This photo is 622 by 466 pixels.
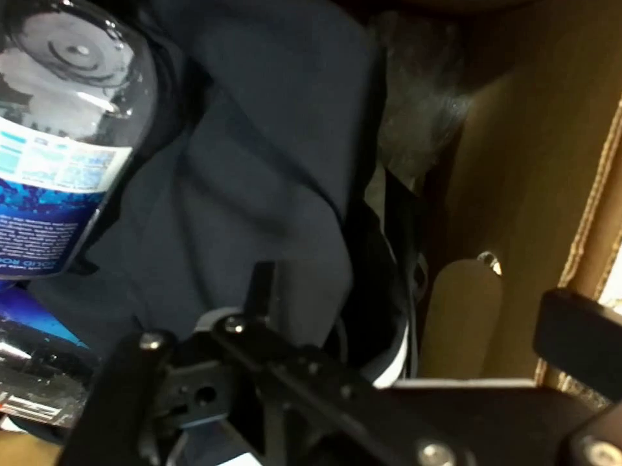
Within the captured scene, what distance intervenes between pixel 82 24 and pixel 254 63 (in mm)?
74

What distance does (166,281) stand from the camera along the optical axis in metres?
0.201

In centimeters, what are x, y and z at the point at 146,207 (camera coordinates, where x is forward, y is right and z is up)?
(20.7, -7.1, 1.1)

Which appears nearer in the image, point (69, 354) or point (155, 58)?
point (155, 58)

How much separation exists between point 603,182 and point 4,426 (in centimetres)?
38.9

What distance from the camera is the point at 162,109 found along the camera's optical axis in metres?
0.198

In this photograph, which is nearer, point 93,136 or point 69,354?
point 93,136

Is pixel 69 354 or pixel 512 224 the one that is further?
pixel 69 354

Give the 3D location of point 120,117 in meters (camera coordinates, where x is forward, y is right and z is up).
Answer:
(0.189, -0.075, 0.046)

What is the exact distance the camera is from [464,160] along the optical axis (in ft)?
0.866

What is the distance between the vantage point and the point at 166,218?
19.8 cm

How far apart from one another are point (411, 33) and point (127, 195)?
188mm

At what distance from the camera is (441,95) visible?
11.47 inches

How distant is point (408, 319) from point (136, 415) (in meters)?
0.125

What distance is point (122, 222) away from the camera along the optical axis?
0.221m

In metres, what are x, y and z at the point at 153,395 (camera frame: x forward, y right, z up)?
(0.095, -0.031, -0.032)

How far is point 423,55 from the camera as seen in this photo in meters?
0.285

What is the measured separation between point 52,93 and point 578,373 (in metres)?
0.199

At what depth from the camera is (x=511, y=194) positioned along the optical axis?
0.650 feet

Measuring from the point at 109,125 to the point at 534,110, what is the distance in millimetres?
170

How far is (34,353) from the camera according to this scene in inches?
11.32
